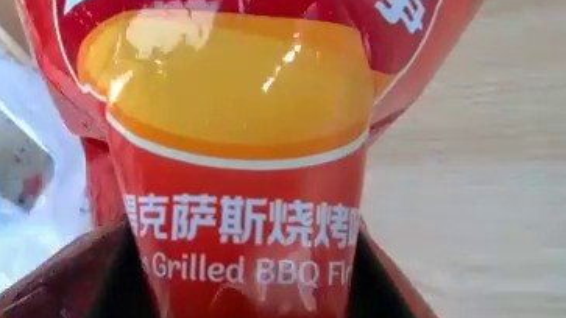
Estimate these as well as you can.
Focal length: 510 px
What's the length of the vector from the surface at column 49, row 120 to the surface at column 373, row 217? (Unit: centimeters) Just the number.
26.3
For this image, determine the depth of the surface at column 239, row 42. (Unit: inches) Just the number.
2.8
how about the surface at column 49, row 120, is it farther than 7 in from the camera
Yes
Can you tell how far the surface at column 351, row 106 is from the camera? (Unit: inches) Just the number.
2.9
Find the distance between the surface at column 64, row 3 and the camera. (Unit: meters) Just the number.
0.078
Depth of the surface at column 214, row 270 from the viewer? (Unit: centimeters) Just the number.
7.3
